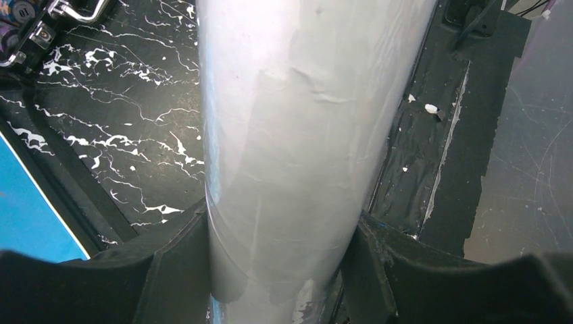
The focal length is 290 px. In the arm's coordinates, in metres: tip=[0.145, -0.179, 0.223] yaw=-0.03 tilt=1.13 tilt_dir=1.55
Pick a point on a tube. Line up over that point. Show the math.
Tube: pixel (307, 60)
Where the gripper would land: (276, 199)
Error right in the picture ≈ 0.007 m
Error up in the picture ≈ 0.018 m
Picture right, in the arm's axes = (cos(yaw), sin(yaw)) = (cos(-0.03), sin(-0.03)) = (1.000, -0.030)
Picture up, in the arm's axes = (-sin(yaw), cos(yaw)) = (0.030, 1.000)
Move = error right × picture right + error up × picture up = 0.007 × (1.000, -0.030) + 0.018 × (0.030, 1.000) = (0.008, 0.018) m
Goal = tip + move = (0.145, -0.179) + (0.008, 0.018) = (0.153, -0.161) m
Distance to move = √(0.008² + 0.018²) = 0.01970 m
Already lined up (within 0.02 m)? 0.01970 < 0.02, so yes
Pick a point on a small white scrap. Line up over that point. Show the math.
Small white scrap: pixel (430, 108)
Where the gripper would land: (276, 199)
Error right in the picture ≈ 0.197 m
Error up in the picture ≈ 0.150 m
Picture right, in the arm's axes = (cos(yaw), sin(yaw)) = (cos(-0.03), sin(-0.03)) = (1.000, -0.030)
Picture up, in the arm's axes = (-sin(yaw), cos(yaw)) = (0.030, 1.000)
Move = error right × picture right + error up × picture up = 0.197 × (1.000, -0.030) + 0.150 × (0.030, 1.000) = (0.202, 0.144) m
Goal = tip + move = (0.145, -0.179) + (0.202, 0.144) = (0.347, -0.035) m
Distance to move = √(0.202² + 0.144²) = 0.248 m
Already lined up (within 0.02 m)? 0.248 ≥ 0.02, so no
